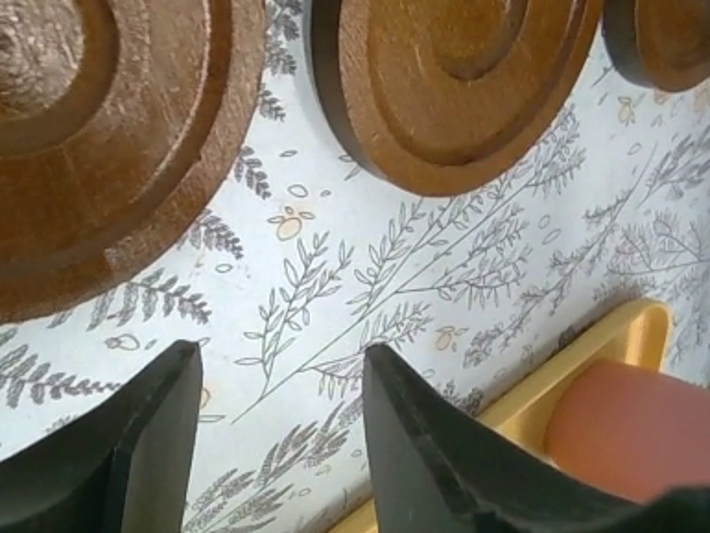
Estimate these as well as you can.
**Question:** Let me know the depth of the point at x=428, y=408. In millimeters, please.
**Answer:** That's 104mm.

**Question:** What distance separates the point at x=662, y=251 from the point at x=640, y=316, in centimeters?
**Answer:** Approximately 4cm.

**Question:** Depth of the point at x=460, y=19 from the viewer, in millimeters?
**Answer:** I'd estimate 198mm.

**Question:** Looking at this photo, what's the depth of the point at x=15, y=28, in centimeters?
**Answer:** It's roughly 12cm from the lens.

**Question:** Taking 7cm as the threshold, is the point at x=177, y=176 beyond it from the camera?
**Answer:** Yes

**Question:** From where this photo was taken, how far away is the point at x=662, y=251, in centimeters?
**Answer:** It's about 37cm away.

